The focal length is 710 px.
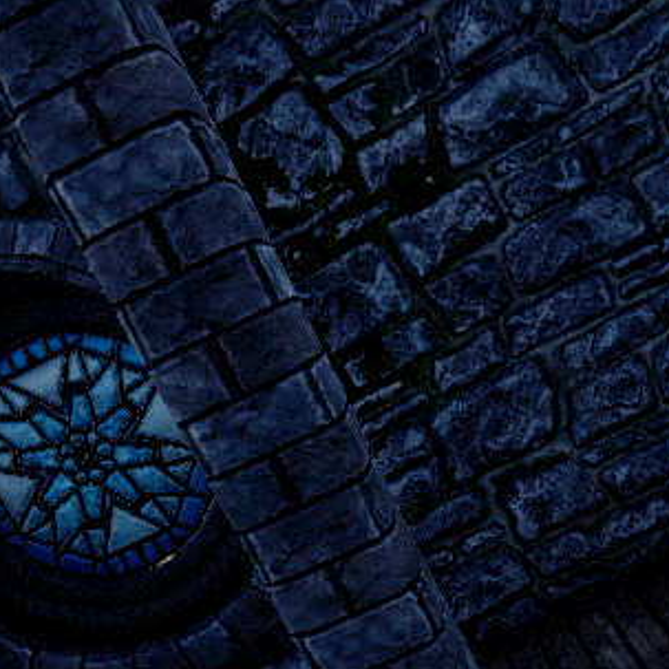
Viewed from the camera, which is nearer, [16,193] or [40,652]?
[16,193]

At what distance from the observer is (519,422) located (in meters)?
4.40

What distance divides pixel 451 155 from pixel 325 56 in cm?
92

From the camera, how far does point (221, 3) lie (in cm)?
435

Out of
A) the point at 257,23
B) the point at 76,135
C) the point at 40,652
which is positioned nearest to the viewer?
the point at 76,135

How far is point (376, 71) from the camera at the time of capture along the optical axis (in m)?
4.31

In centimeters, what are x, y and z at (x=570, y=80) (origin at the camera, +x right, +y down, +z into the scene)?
(139, -145, 425)

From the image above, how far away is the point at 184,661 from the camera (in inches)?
219

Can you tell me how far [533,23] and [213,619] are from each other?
4781mm

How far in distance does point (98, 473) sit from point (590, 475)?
12.6 feet

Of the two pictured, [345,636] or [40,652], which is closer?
[345,636]

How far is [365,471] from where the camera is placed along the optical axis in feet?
5.63

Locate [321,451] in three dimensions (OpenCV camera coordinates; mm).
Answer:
(-27, 286, 1674)

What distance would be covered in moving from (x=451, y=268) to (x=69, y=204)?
300 centimetres

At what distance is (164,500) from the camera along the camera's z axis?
576cm

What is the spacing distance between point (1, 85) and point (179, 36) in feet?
9.68

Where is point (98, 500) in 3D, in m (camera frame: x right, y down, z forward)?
(-1.91, 1.38, 5.80)

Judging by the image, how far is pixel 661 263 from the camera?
4278mm

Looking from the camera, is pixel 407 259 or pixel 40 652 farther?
pixel 40 652

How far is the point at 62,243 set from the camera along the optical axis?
441 centimetres

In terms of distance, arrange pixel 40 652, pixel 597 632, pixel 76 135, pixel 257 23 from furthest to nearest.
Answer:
pixel 40 652, pixel 257 23, pixel 597 632, pixel 76 135

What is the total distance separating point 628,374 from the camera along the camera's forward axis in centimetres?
433

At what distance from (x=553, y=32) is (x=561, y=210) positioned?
3.26 ft
